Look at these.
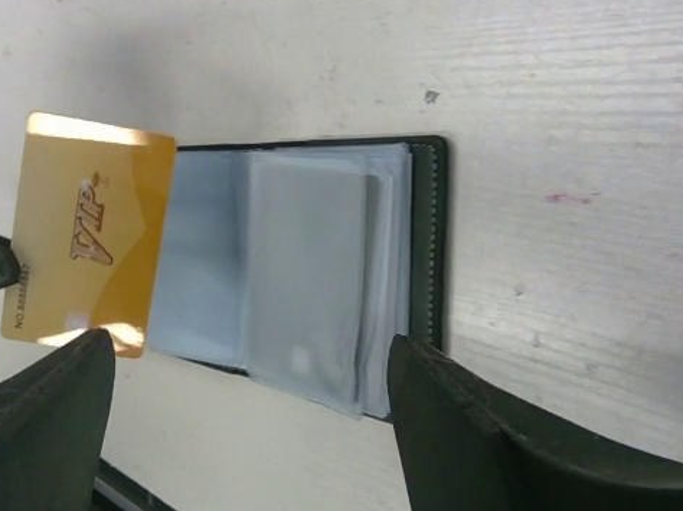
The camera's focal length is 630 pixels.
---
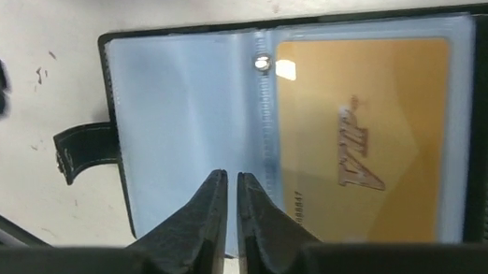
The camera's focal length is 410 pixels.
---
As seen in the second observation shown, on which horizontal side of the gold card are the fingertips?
left
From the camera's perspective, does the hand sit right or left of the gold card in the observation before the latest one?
right
